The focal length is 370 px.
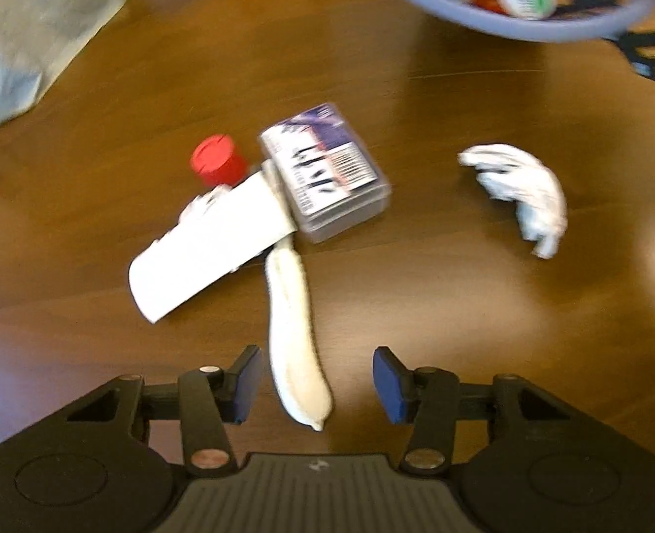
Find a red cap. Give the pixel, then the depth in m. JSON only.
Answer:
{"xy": [217, 160], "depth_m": 0.227}

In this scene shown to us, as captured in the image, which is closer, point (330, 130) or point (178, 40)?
point (330, 130)

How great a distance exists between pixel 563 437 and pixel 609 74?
1.109 feet

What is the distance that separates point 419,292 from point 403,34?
230mm

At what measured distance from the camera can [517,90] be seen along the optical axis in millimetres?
227

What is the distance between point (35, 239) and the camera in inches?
10.84

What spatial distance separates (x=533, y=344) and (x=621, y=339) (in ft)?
0.211

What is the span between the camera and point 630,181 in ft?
0.617

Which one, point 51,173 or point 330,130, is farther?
point 51,173

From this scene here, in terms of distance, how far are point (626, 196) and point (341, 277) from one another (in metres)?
0.207

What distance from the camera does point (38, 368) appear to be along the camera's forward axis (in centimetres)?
22.7

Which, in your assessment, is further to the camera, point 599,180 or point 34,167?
point 34,167

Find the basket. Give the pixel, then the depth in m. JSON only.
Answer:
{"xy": [500, 19], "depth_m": 0.144}

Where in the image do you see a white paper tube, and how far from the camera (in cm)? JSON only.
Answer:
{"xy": [210, 246], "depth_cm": 20.9}

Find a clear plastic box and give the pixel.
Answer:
(322, 178)

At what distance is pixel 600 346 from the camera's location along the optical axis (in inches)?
6.43

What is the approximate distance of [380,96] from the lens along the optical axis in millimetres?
245

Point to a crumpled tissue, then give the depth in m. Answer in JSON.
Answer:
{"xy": [519, 193], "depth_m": 0.174}

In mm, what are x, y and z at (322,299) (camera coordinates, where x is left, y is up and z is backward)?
(3, -18, -203)

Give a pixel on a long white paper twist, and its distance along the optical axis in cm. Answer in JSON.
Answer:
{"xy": [290, 336], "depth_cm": 18.9}

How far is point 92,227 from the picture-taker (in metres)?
0.259

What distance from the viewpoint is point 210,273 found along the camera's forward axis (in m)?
0.209

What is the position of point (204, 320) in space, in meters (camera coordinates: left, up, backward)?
(0.074, -0.032, -0.210)
